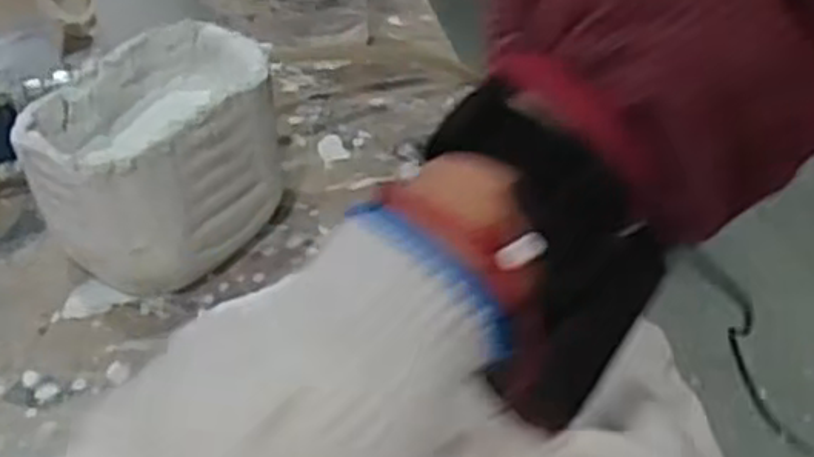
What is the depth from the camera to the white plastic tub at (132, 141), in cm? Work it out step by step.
Edges: (38, 211), (268, 58)
Actual size across the view ≈ 12.9 cm
Size in pixels = √((268 − 38)² + (211 − 58)²) = 276 px
Focal length ≈ 1030 px
Distance = focal length × actual size ÷ size in pixels = 1030 × 12.9 ÷ 276 = 48.1 cm
